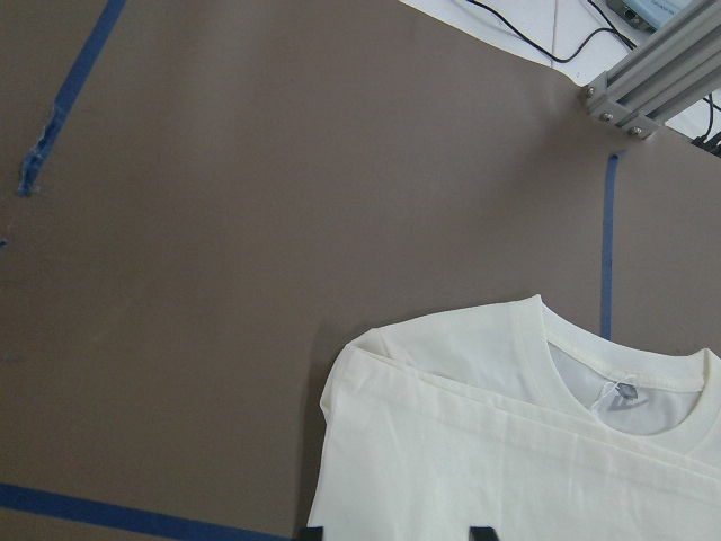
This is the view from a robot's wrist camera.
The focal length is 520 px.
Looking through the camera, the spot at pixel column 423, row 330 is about 34.2cm away.
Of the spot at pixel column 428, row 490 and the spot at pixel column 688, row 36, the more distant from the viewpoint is the spot at pixel column 688, row 36.
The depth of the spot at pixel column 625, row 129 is 46.6cm.
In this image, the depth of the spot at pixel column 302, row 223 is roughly 33.6cm.
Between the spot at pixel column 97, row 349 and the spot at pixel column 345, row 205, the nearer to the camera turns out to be the spot at pixel column 97, row 349.
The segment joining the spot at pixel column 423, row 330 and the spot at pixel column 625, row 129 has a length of 28.5cm.
